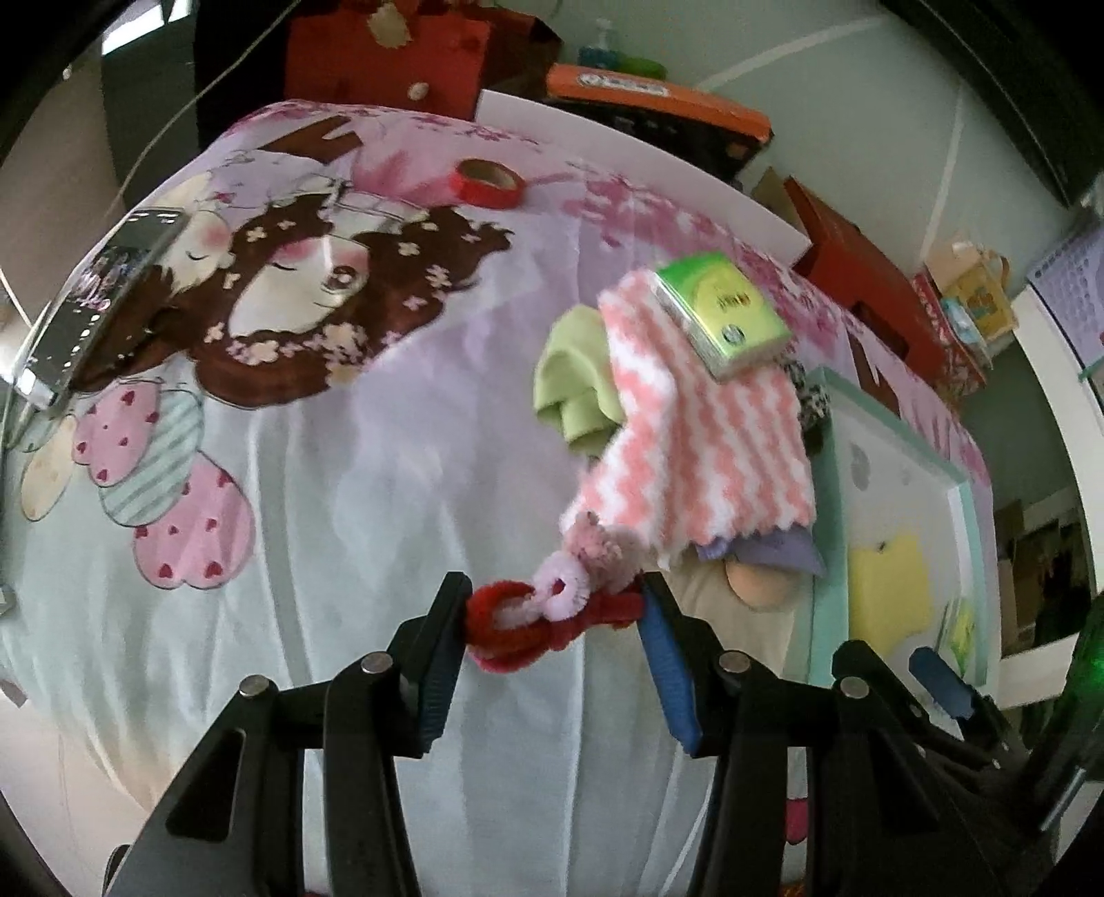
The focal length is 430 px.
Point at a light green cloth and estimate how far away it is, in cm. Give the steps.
Pixel: (570, 387)
Opposite edges: (532, 394), (612, 376)
Span in the image = √((612 − 532)² + (394 − 376)²) = 82 px
Physical span ≈ 3.7 cm
Depth = focal length × physical span / span in the image = 430 × 3.7 / 82 = 19.4 cm
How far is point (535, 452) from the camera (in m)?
0.188
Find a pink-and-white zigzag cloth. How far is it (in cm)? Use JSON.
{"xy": [697, 442], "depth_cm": 16.9}
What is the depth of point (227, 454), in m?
0.145
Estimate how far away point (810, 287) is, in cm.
37.8
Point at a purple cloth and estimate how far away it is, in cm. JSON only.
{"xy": [773, 553], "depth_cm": 16.8}
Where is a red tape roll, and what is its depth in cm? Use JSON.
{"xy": [487, 183], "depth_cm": 24.8}
